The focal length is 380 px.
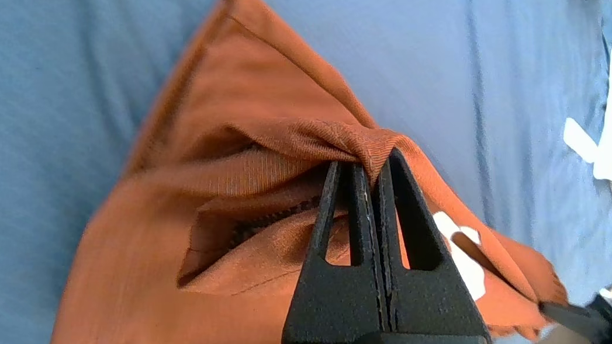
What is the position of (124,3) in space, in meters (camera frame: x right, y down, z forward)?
(-0.092, -0.085, 0.197)

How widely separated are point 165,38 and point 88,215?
0.101 metres

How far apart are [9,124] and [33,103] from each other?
13mm

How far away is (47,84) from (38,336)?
119mm

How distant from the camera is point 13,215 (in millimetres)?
182

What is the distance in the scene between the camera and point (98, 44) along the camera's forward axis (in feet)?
0.636

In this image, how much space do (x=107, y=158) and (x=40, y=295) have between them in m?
0.070

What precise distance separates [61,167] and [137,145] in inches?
1.40

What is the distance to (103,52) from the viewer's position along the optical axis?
19.5 centimetres

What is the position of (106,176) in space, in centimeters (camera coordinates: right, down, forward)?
(-10.1, 0.2, 20.1)

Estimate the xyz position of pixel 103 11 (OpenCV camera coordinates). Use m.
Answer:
(-0.099, -0.079, 0.193)

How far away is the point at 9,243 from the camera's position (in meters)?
0.182

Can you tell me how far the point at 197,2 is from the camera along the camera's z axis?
0.217 m

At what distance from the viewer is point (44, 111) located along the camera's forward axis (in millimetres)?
187

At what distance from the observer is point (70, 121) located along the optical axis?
0.192 meters

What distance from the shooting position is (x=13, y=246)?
18.3 centimetres

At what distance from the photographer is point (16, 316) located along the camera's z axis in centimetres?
18.7

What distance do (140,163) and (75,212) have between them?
38 millimetres
